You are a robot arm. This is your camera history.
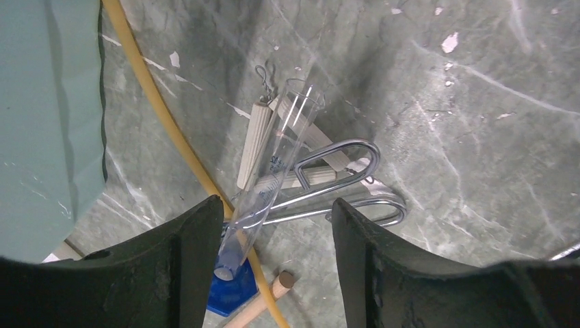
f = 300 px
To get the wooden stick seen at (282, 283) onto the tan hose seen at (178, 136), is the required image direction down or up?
Up
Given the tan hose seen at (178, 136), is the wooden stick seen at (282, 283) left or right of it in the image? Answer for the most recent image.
Right
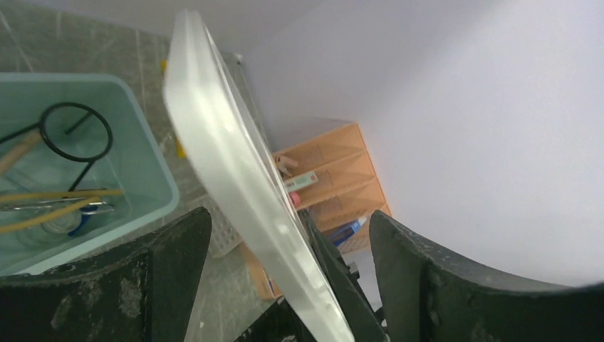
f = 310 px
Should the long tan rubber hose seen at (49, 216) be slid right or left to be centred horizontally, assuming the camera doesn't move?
Right
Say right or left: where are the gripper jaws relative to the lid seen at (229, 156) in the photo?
Right
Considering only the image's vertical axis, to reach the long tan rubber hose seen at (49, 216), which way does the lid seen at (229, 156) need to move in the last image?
Down
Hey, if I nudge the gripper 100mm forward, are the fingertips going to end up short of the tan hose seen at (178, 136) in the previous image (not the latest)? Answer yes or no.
No
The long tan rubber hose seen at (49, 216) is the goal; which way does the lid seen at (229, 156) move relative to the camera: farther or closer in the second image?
Farther
